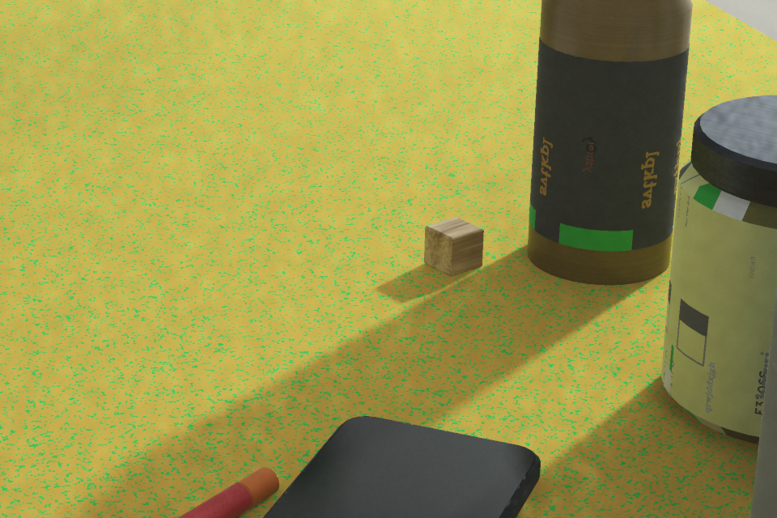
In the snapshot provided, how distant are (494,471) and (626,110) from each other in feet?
0.617

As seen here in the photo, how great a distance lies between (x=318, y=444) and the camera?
2.114 feet

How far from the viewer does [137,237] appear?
80.4cm

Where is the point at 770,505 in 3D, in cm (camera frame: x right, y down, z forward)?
(9.6, 6.2, 48.1)

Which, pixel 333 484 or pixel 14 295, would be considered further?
pixel 14 295

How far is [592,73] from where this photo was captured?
73.7cm

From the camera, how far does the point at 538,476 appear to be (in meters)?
0.622

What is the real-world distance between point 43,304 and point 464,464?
0.678 feet

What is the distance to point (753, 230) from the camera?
0.619 metres

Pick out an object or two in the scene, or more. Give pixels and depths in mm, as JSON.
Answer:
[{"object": "cube", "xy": [453, 246], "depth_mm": 769}]

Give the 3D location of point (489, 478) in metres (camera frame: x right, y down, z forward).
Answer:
(0.032, 0.070, 0.610)

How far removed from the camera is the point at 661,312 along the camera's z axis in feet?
2.455

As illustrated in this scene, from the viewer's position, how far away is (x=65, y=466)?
0.627 metres

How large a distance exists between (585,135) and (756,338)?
145 mm

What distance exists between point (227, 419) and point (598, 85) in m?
0.200

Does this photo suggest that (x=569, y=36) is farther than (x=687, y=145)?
No

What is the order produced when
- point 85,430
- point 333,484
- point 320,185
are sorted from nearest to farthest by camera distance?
1. point 333,484
2. point 85,430
3. point 320,185

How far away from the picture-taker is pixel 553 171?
2.502 ft
